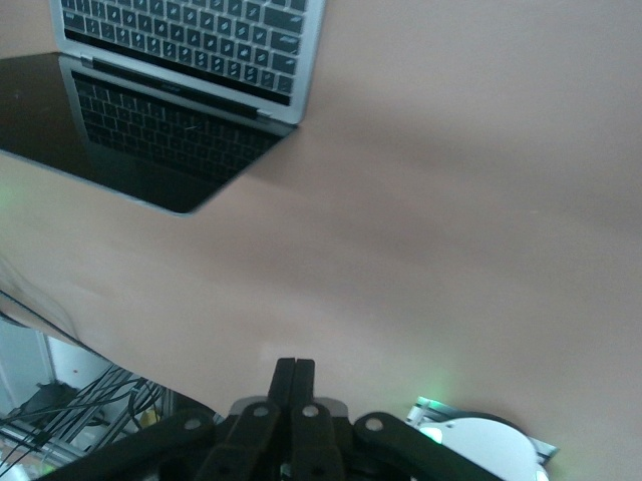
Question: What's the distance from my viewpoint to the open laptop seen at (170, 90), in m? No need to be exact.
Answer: 0.41 meters

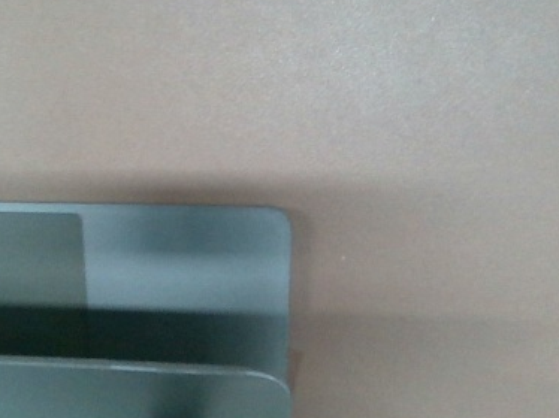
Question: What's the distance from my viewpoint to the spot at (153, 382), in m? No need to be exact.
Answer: 0.15 meters

